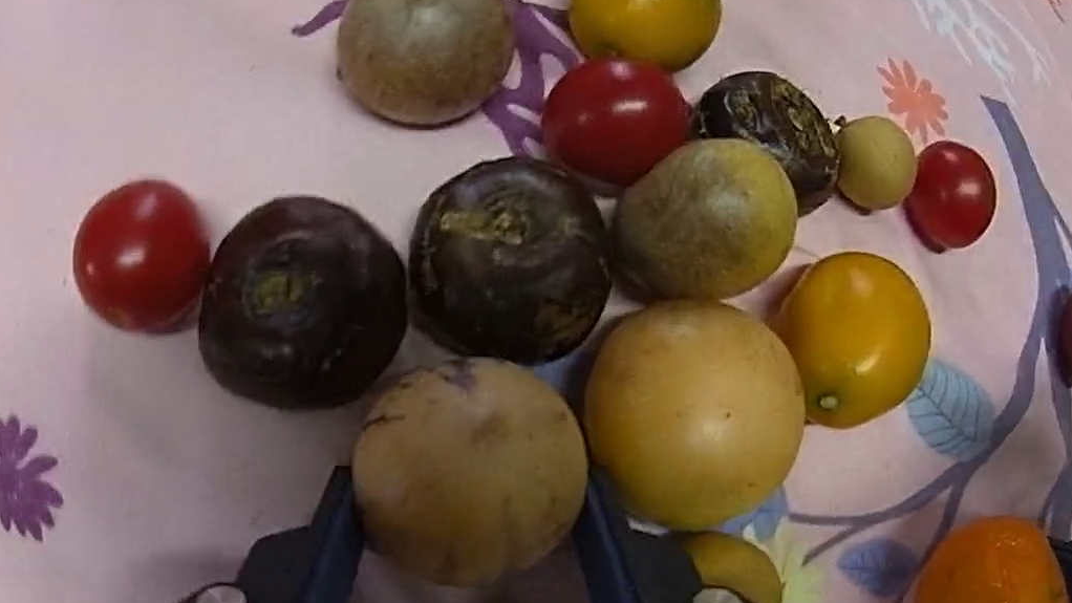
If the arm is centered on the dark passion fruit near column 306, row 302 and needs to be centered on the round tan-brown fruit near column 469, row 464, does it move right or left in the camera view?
right
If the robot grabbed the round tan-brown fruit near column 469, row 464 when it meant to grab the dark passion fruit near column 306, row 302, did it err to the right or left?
right
